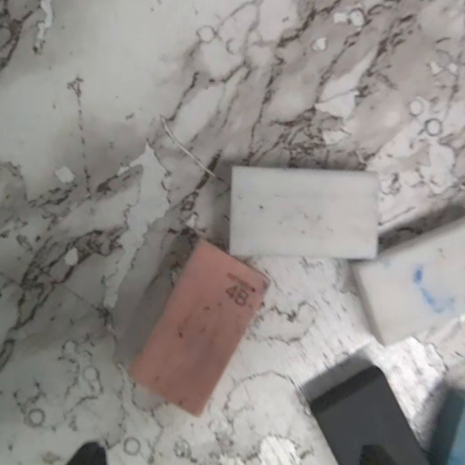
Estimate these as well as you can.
To nest the black eraser at (364, 420) onto the pink eraser at (197, 328), which horizontal direction must the black eraser at (364, 420) move as the camera sees it: left or right?
=> Left.
Suppose you tipped the photo onto its side so its top edge faced right. Which of the black eraser at (364, 420) or the pink eraser at (197, 328) would sit nearer the right edge?
=> The pink eraser.
Which half, bottom or top, does the black eraser at (364, 420) occupy after the frame is given a three-quarter turn anticlockwise?
=> Bottom.
If you crop this photo from the bottom edge upward, is the black eraser at (364, 420) the last of the two to be cut away, compared with the pink eraser at (197, 328)?
=> No.
